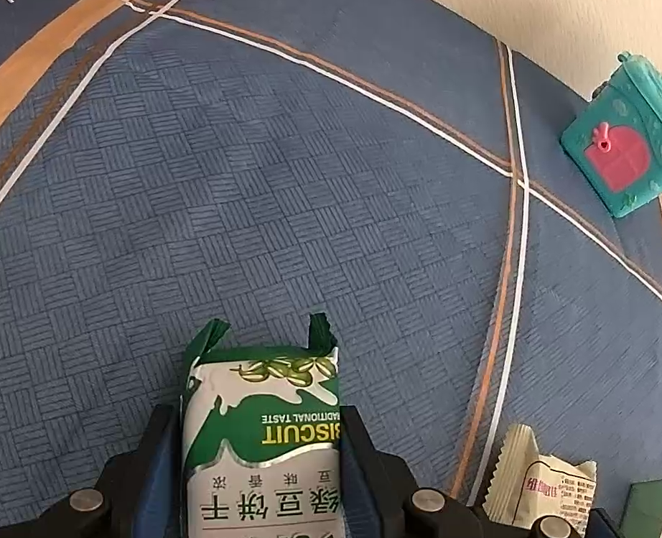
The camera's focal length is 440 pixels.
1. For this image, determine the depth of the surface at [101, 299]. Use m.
Roughly 0.117 meters from the viewpoint.
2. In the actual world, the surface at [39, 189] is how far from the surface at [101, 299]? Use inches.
Roughly 1.8 inches.
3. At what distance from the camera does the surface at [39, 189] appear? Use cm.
12.1 centimeters from the camera.
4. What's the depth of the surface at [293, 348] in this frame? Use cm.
That's 11.4 centimeters.
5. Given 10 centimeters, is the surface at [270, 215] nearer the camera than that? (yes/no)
No.
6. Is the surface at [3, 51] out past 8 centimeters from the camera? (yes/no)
Yes.
